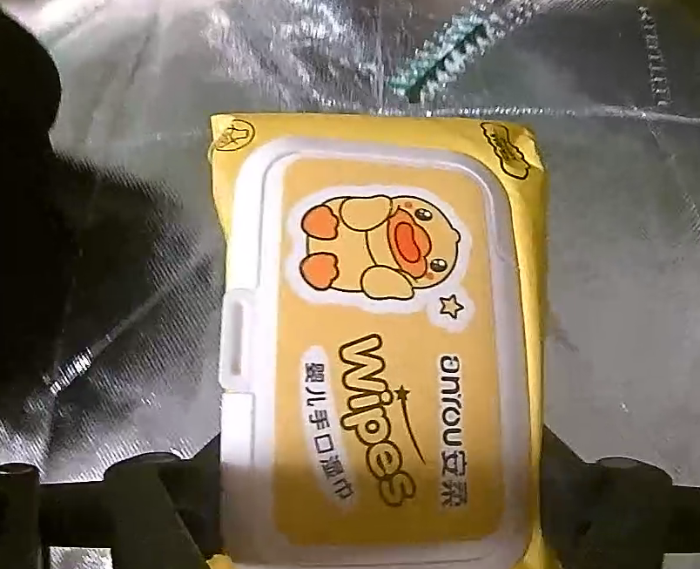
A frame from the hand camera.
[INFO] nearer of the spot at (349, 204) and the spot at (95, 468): the spot at (349, 204)
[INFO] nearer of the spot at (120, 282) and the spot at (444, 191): the spot at (444, 191)
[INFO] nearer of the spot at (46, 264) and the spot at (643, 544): the spot at (643, 544)
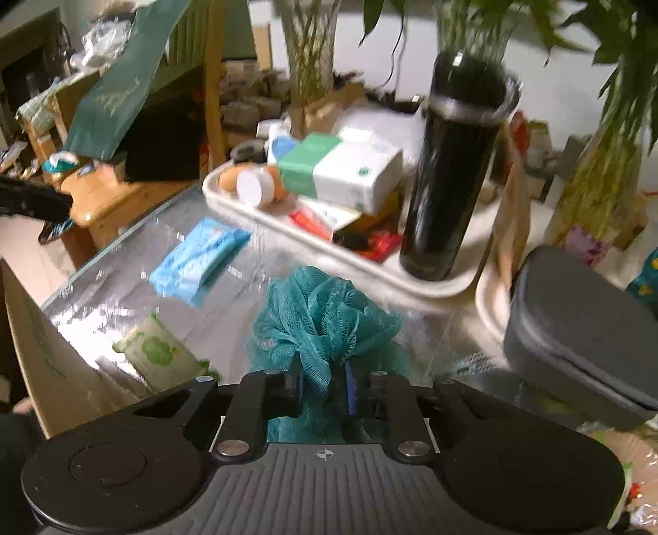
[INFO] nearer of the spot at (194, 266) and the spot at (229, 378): the spot at (229, 378)
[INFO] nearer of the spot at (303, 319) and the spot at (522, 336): the spot at (303, 319)
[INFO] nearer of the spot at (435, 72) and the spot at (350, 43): the spot at (435, 72)
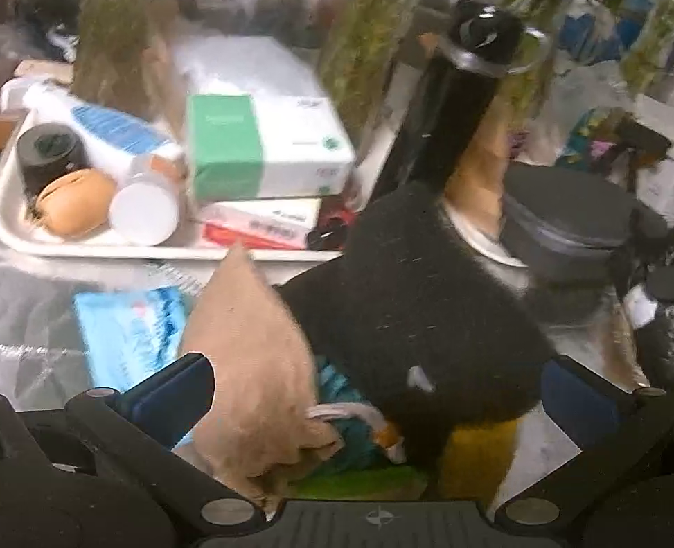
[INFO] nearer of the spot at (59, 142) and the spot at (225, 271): the spot at (225, 271)
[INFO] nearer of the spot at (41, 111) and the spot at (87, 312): the spot at (87, 312)
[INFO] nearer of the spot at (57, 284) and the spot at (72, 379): the spot at (72, 379)
